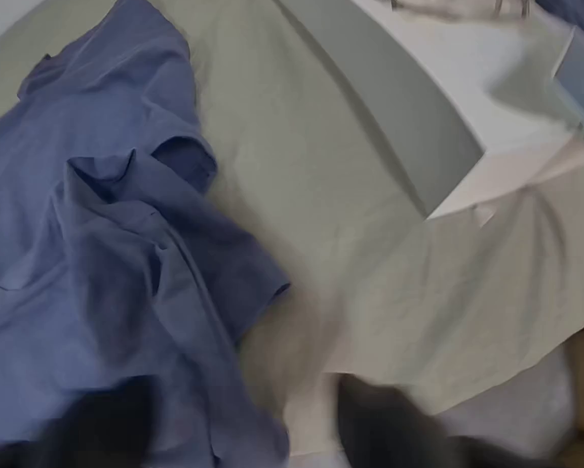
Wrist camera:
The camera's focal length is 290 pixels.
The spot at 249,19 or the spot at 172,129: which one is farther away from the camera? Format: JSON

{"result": "spot at 249,19"}

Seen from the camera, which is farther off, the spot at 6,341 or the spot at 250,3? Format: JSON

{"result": "spot at 250,3"}

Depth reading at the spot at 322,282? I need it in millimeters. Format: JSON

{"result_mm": 144}

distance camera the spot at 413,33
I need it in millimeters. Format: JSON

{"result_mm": 119}

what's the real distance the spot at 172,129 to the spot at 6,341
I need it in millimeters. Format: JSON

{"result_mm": 211}

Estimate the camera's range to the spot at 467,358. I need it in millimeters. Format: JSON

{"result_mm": 128}

